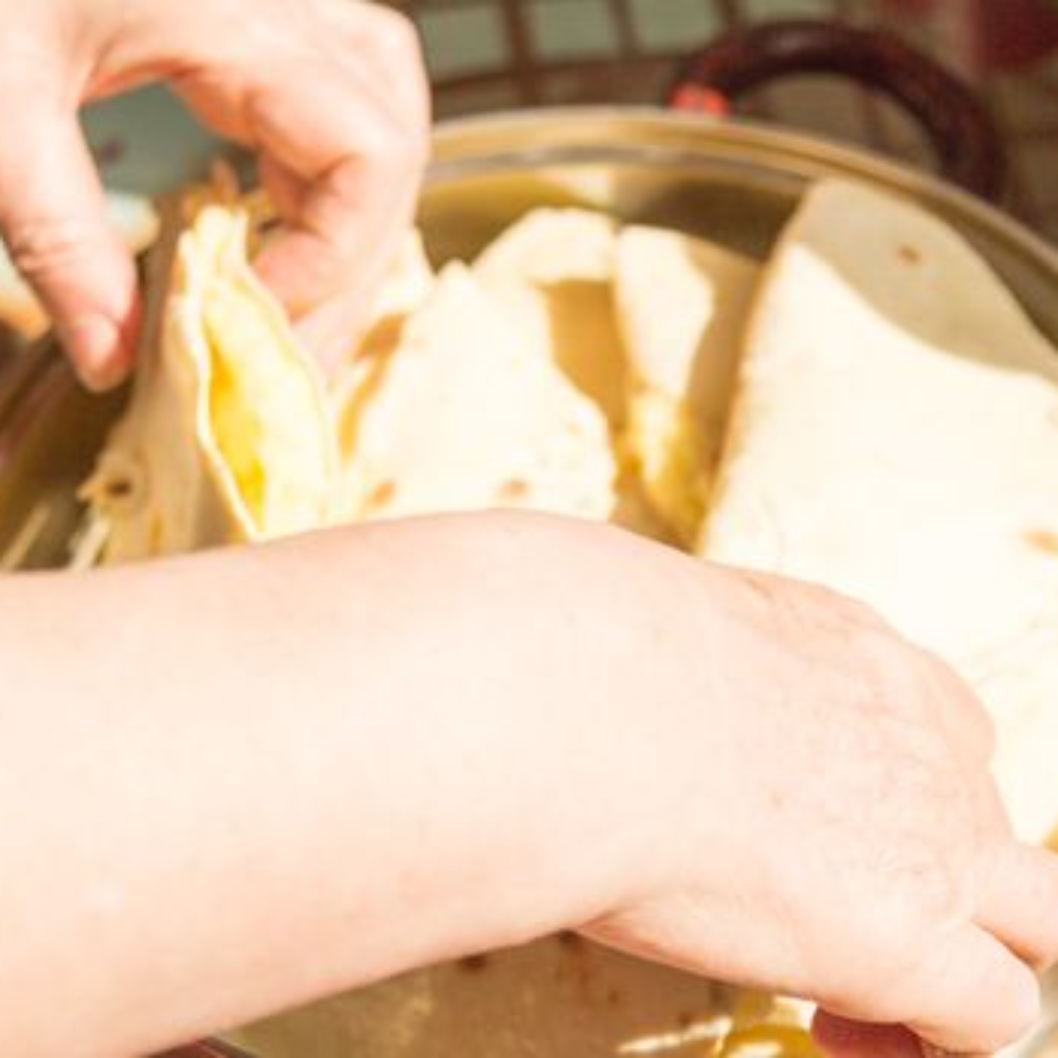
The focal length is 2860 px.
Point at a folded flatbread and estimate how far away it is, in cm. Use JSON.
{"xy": [213, 406], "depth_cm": 64.6}
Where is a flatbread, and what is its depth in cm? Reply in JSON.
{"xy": [929, 467], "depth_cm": 66.1}
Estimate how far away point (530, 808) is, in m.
0.495
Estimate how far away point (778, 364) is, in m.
0.682
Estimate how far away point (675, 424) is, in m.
0.696
